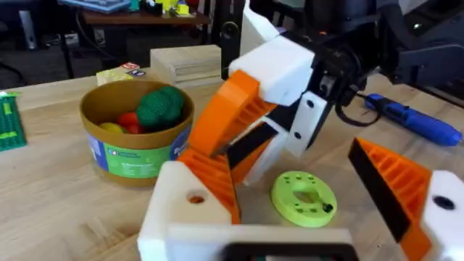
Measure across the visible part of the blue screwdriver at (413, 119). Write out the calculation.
Real size ≈ 4.6 cm
Edge pixels: (409, 129), (417, 110)
Size in pixels = √((417 - 409)² + (129 - 110)²) = 21 px
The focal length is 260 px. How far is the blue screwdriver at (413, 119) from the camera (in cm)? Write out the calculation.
Depth = focal length × real size / size in pixels = 260 × 4.6 / 21 = 57.0 cm
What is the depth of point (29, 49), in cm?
264.5
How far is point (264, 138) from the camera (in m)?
0.240
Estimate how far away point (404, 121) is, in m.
0.609
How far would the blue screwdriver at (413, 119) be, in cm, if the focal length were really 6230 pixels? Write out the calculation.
Depth = focal length × real size / size in pixels = 6230 × 4.6 / 21 = 1364.7 cm
